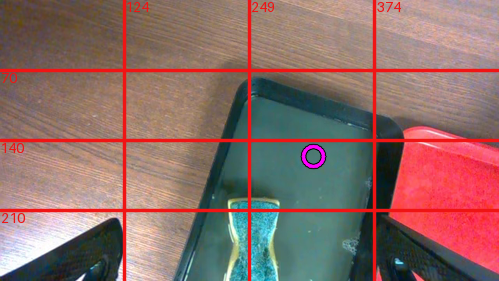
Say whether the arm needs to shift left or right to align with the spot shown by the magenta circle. Pretty sure it's right.
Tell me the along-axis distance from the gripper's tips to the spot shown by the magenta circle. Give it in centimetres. 19.4 centimeters or so.
